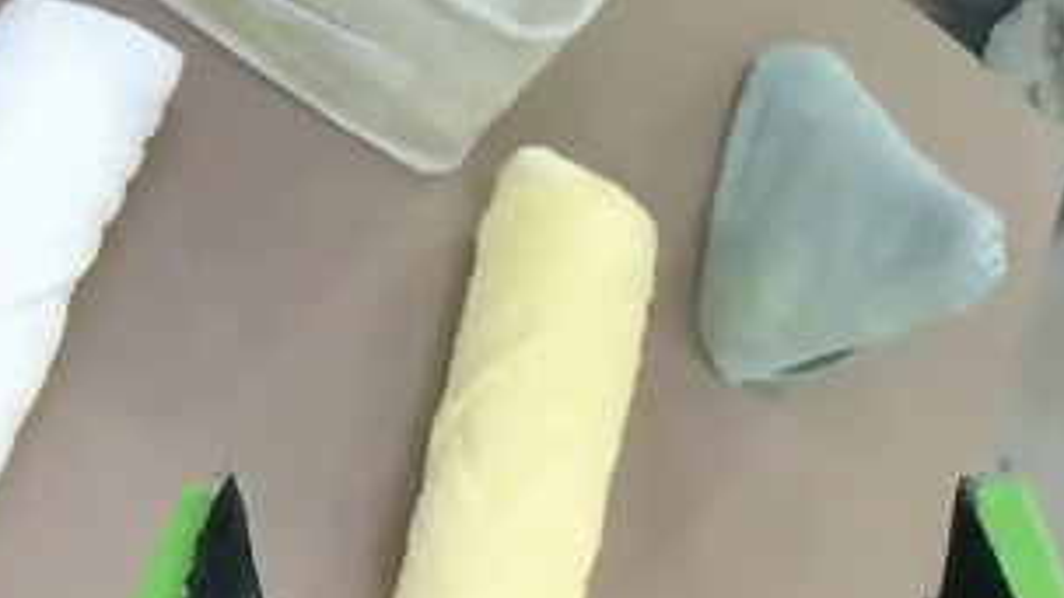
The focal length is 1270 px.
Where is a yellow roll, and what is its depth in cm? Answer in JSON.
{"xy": [509, 522], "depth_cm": 48.1}
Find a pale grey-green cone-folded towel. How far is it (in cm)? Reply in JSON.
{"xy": [848, 243], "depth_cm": 52.2}
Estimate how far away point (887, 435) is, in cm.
65.2
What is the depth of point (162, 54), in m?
0.48
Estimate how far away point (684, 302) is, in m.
0.63
